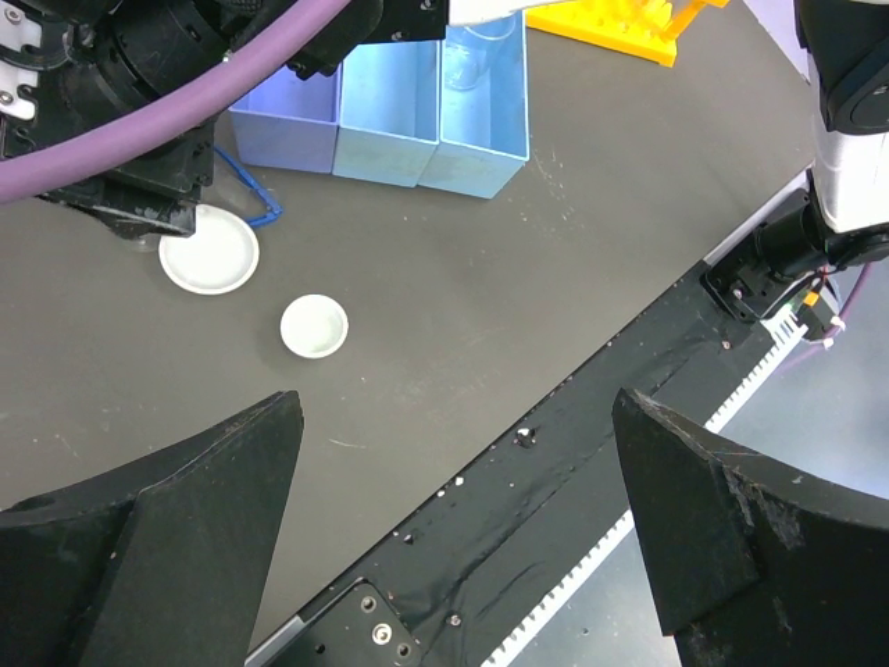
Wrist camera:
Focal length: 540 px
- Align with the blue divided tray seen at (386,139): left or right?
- left
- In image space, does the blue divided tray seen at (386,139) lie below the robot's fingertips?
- no
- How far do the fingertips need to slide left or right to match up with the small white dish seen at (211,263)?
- left 17.7 cm
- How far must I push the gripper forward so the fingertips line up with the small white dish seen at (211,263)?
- about 20.9 cm
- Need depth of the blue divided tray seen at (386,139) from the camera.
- about 39.7 cm
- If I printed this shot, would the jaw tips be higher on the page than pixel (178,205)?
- no
